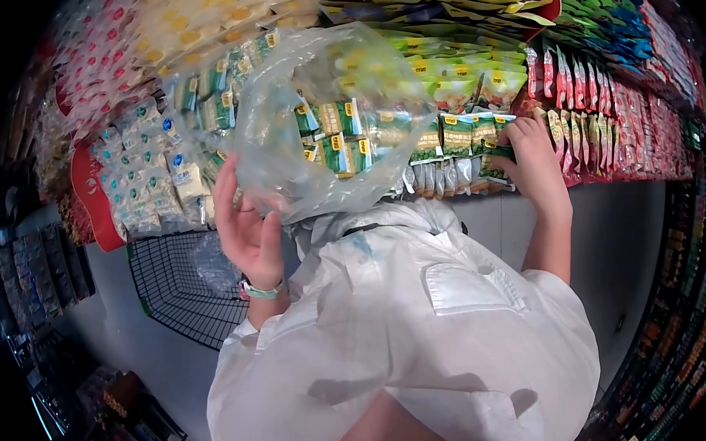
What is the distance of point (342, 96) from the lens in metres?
0.337

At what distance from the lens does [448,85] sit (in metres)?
0.306

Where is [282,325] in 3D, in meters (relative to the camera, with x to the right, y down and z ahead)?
(-0.077, 0.112, 0.250)

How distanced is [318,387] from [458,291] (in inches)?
6.06

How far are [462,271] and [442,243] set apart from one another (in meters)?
0.108

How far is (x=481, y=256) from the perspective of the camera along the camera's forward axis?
0.290 meters

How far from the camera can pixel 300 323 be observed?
0.235 metres

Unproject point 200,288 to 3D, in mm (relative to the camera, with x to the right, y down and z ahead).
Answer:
(-757, 325, 1045)

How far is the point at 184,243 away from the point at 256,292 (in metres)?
0.987

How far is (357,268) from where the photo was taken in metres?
0.297

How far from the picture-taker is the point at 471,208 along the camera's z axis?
1285mm

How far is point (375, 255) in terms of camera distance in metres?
0.306

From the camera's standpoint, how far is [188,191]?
0.371m

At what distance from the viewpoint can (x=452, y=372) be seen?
15.6 centimetres

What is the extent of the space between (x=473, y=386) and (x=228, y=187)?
25.4cm

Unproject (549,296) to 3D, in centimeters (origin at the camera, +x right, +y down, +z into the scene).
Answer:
(24.3, 9.3, 23.2)
